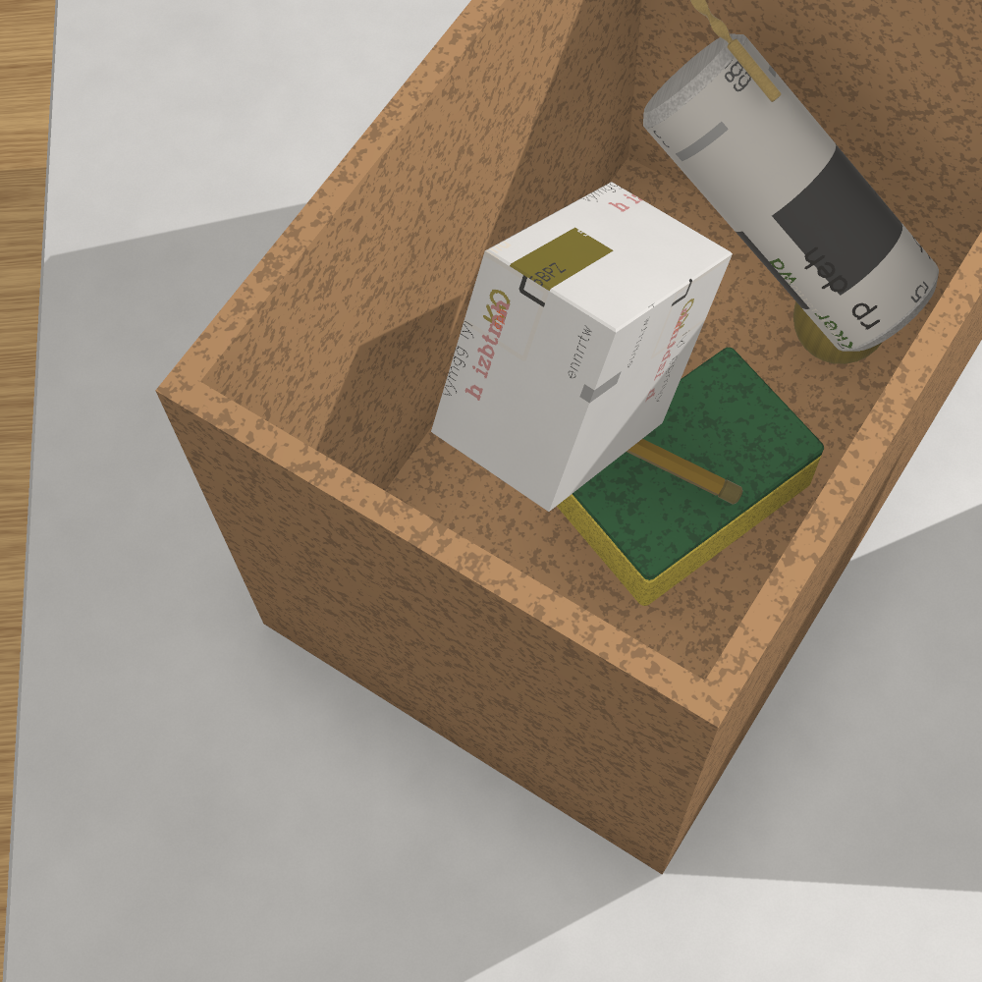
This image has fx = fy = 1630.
1. How far is the box at (576, 341) to the sponge at (678, 515)? Use a full sentence.
The vector from the box at (576, 341) to the sponge at (678, 515) has a length of 13.1 centimetres.
2. What depth would a depth sensor at the camera report for the sponge at (678, 515)? Use a full sentence.
Looking through the camera, the sponge at (678, 515) is about 67.7 centimetres away.
3. Quick one: depth of the box at (576, 341)? Use a full sentence.
In camera coordinates, the box at (576, 341) has a depth of 57.2 centimetres.
4. Nearer to camera: the can at (791, 197), or point (407, 535)? Use a full sentence.
Of the can at (791, 197) and point (407, 535), the shallower in depth is point (407, 535).
